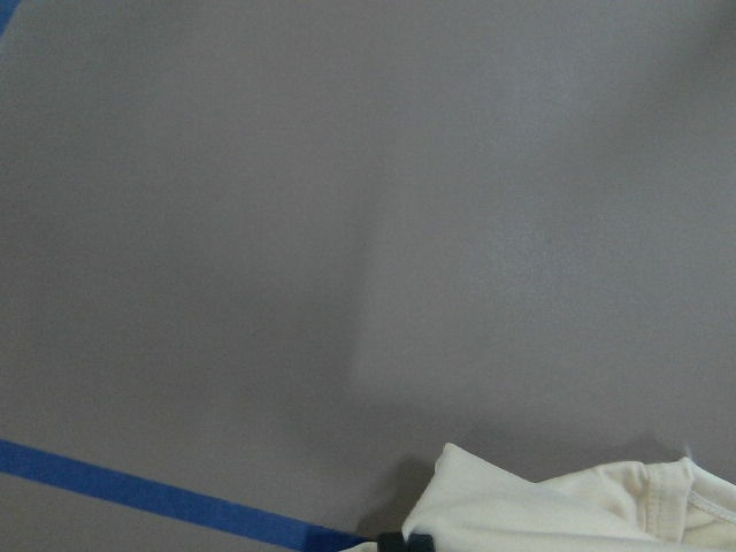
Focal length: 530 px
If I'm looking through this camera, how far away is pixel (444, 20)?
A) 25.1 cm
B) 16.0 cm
A
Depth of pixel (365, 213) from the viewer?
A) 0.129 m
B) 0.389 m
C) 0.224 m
C
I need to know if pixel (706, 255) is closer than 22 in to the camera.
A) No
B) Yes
B
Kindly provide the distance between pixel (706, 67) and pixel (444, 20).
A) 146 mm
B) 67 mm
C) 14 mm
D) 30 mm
A
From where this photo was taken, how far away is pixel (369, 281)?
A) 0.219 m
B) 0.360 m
A
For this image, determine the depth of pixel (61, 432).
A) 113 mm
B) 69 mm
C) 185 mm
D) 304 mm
C
